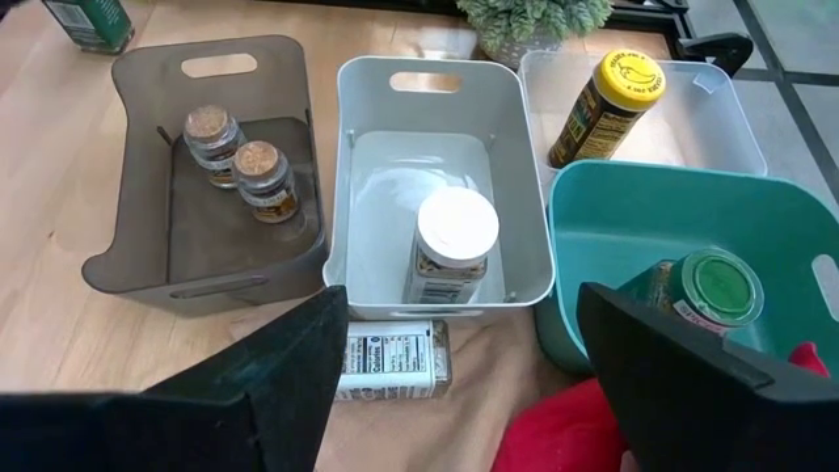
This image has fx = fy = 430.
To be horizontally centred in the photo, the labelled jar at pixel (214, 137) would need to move right.
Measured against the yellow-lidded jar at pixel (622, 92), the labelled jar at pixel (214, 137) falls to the left in the image.
